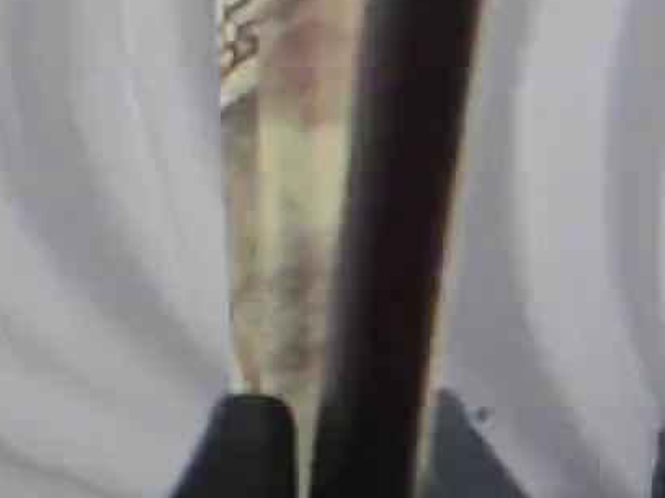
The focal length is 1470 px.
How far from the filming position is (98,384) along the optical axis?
1.798m

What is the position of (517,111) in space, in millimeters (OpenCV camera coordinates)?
(196, -146, 1561)

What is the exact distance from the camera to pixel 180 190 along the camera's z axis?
1621mm

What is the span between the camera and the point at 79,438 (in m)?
1.861

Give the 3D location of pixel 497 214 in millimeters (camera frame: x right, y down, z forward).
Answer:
(188, -40, 1682)

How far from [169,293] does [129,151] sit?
0.757 feet

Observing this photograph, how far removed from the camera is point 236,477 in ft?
0.332

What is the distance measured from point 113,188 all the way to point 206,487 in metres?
1.507

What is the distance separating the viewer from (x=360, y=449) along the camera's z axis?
9.7 centimetres

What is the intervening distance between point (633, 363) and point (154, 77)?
2.896 ft

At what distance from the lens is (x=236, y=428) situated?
111 mm

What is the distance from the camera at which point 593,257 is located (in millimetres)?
1830

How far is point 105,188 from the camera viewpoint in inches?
62.34

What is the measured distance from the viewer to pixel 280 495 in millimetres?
99

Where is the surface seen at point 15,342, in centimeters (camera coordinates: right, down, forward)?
(-36.5, 10.7, 170.1)
